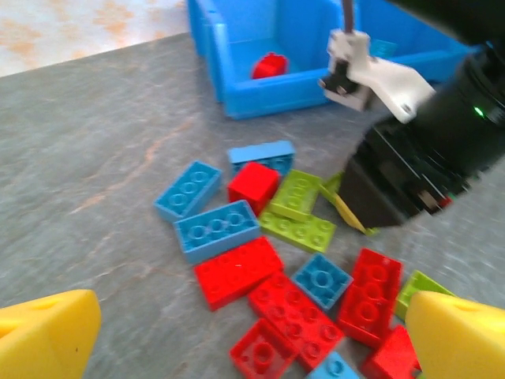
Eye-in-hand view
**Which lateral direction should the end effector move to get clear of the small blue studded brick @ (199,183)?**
Right.

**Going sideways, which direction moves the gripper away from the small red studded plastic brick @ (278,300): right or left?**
Left.

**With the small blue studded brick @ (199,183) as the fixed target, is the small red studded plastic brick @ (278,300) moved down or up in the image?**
Up.

